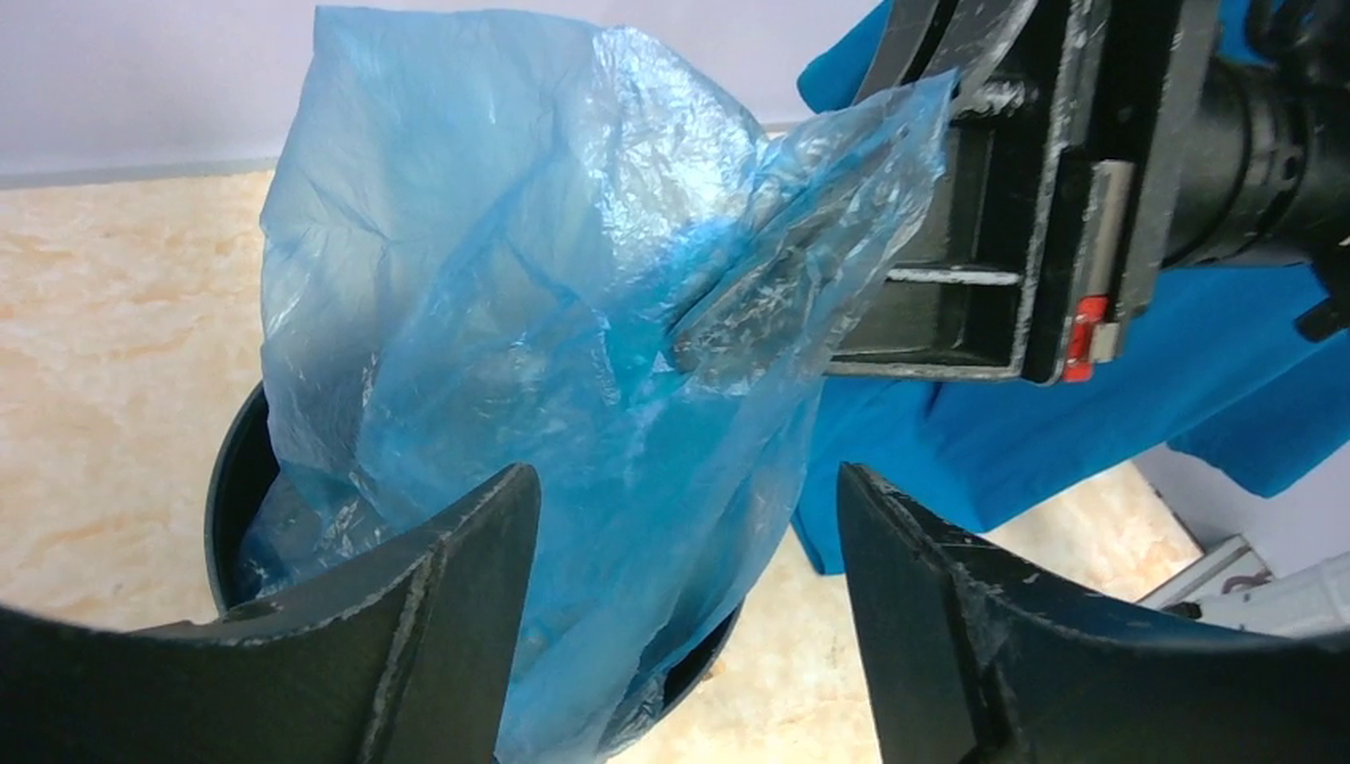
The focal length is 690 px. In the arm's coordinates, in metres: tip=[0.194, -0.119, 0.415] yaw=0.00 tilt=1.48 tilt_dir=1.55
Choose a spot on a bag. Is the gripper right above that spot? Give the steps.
Bag: at (526, 350)
Spot straight below the gripper: (678, 483)
Offset right in the image ≈ -0.038 m
Offset up in the image ≈ 0.027 m
Image right, in the arm's axes = (cos(yaw), sin(yaw)) = (cos(0.00), sin(0.00)) = (1.000, 0.000)
Image up, in the arm's axes = (-sin(yaw), cos(yaw)) = (0.000, 1.000)
Move = offset right × image right + offset up × image up = -0.038 × (1.000, 0.000) + 0.027 × (0.000, 1.000) = (-0.038, 0.027) m
Target = tip + move = (0.194, -0.119) + (-0.038, 0.027) = (0.156, -0.092) m
Distance to move = √((-0.038)² + 0.027²) = 0.047 m
Lined up (within 0.02 m)? 0.047 ≥ 0.02, so no
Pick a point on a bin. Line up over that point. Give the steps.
Bin: at (231, 510)
Spot straight below the gripper: (678, 483)
Offset right in the image ≈ -0.136 m
Offset up in the image ≈ 0.037 m, after correcting for the viewing angle (in raw pixels, the point is below the landing spot)
Image right, in the arm's axes = (cos(yaw), sin(yaw)) = (cos(0.00), sin(0.00)) = (1.000, 0.000)
Image up, in the arm's axes = (-sin(yaw), cos(yaw)) = (0.000, 1.000)
Move = offset right × image right + offset up × image up = -0.136 × (1.000, 0.000) + 0.037 × (0.000, 1.000) = (-0.136, 0.037) m
Target = tip + move = (0.194, -0.119) + (-0.136, 0.037) = (0.058, -0.082) m
Distance to move = √((-0.136)² + 0.037²) = 0.141 m
Lined up to begin with (within 0.02 m)? 0.141 ≥ 0.02, so no
